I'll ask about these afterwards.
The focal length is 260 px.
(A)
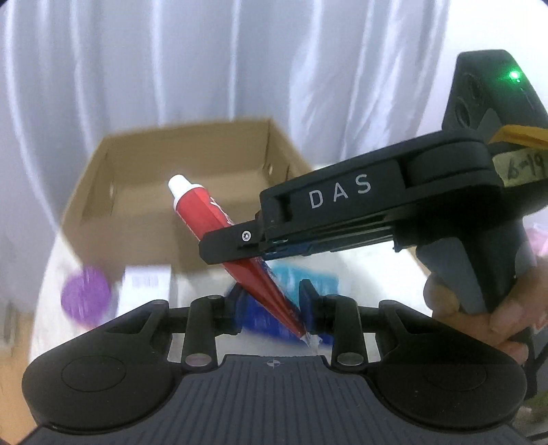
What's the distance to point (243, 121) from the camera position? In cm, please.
It's about 38.8 centimeters away.

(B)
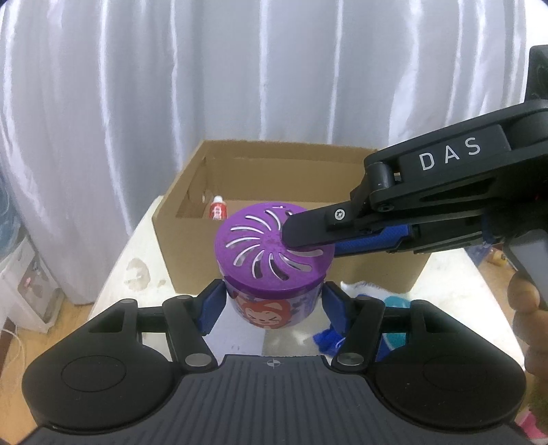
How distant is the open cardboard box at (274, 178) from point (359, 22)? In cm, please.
~35.6 centimeters

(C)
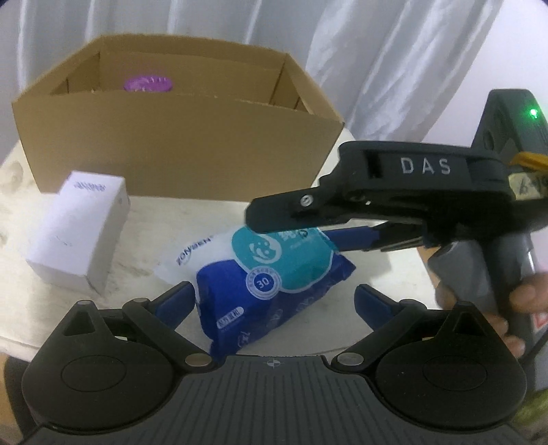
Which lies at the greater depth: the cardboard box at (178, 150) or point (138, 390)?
The cardboard box at (178, 150) lies farther out.

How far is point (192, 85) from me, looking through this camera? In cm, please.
The depth is 33.9 centimeters.

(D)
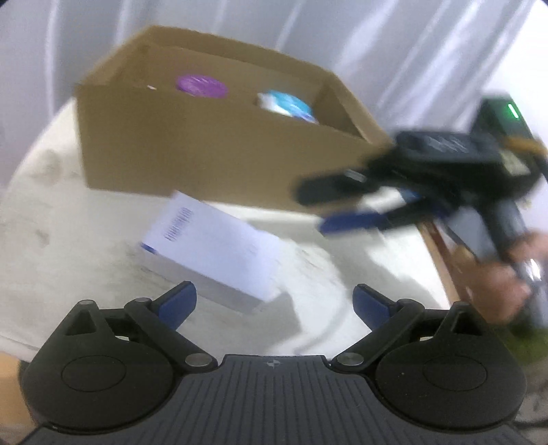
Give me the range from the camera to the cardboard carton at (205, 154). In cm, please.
I'd say 22.7 centimeters.

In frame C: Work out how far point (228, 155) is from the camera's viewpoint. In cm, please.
Its depth is about 25.8 centimeters.

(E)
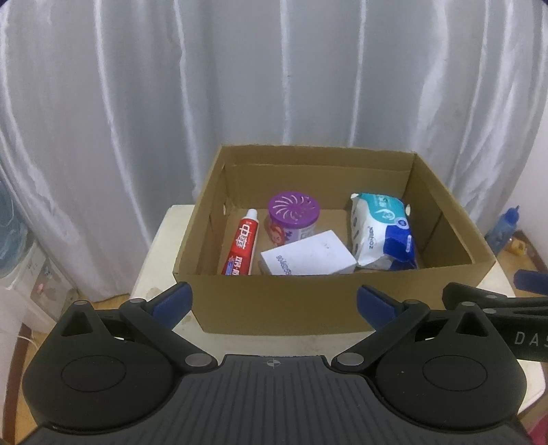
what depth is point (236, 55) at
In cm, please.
Maybe 42.1 centimeters.

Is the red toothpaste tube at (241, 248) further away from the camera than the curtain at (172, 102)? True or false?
false

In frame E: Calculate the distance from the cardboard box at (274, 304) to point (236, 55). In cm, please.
It's about 45.3 centimeters.

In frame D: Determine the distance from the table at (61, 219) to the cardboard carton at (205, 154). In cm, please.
My estimate is 15.3 centimeters.

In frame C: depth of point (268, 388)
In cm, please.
Point (268, 388) sits about 5.0 centimeters away.

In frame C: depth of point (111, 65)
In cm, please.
It's 27.6 centimeters away.

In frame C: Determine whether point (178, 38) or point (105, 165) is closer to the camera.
Point (105, 165) is in front.

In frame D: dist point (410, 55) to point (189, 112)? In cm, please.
I get 62.8 centimeters.

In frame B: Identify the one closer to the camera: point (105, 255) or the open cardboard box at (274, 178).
Pretty sure it's the open cardboard box at (274, 178).

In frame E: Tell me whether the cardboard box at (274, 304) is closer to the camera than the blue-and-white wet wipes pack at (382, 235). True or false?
true

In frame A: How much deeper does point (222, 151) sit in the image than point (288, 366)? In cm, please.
Roughly 34.8 centimeters farther from the camera.

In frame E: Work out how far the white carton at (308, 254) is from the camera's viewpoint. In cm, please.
That's 29.5 centimeters.

